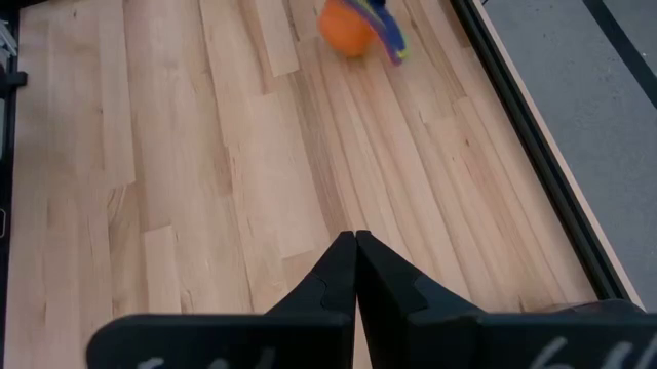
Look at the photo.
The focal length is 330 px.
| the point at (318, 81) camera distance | 0.495 m |
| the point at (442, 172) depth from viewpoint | 0.434 m |
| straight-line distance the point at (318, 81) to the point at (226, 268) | 0.293 m |
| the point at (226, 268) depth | 0.427 m |
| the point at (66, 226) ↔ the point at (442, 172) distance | 0.528 m |
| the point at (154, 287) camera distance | 0.430 m |
